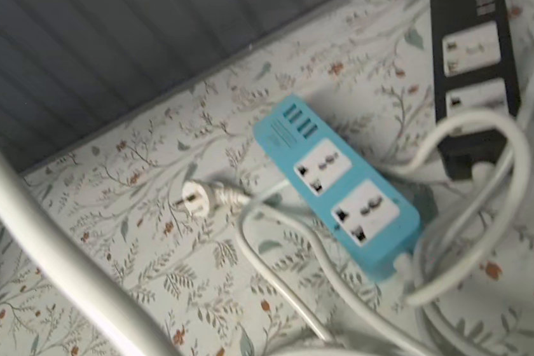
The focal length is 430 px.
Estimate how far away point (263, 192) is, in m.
0.38
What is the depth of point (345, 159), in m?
0.31
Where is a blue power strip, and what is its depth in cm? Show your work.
Location: (363, 208)
Edges: (313, 209), (366, 162)
Size in the image = √((366 − 313)² + (209 − 162)²) = 71 px
Physical size ≈ 4.8 cm
Distance = focal length × physical size ÷ size in the image = 430 × 4.8 ÷ 71 = 29.1 cm
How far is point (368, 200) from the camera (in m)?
0.29
